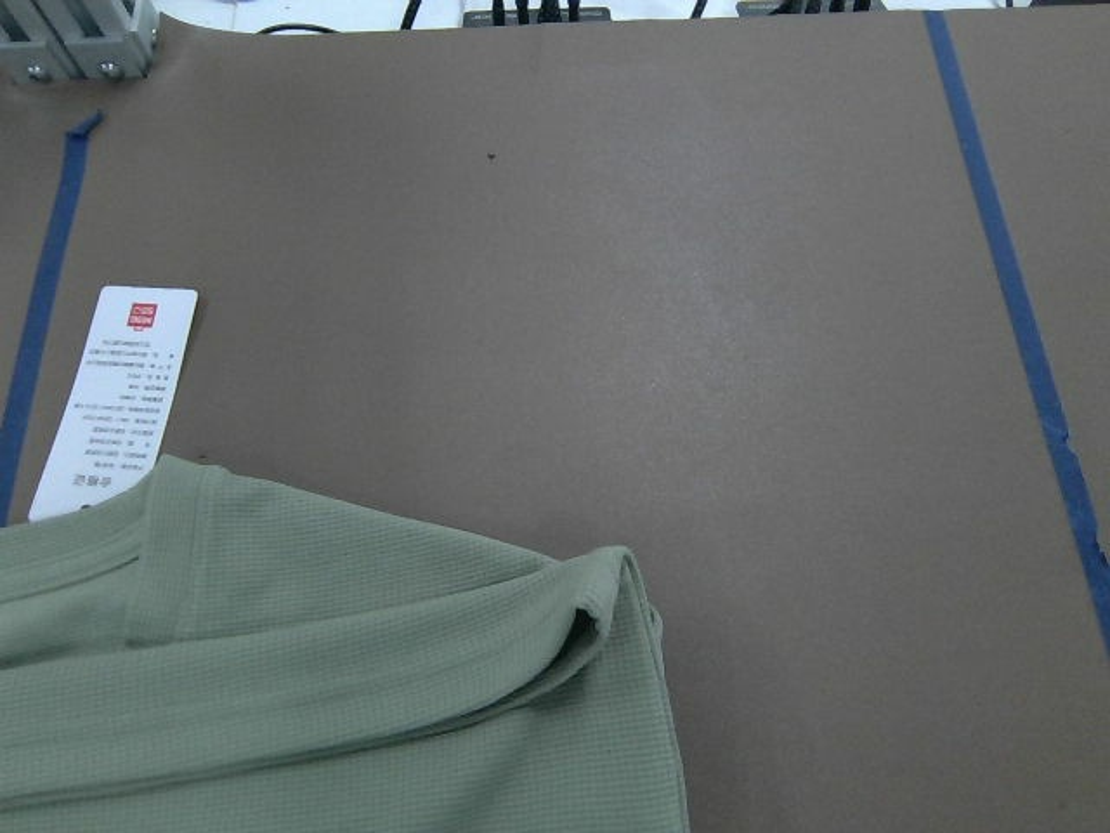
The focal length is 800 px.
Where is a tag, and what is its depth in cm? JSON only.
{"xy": [111, 400], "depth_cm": 31.1}
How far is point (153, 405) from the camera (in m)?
0.31
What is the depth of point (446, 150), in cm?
35.9
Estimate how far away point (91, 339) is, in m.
0.32
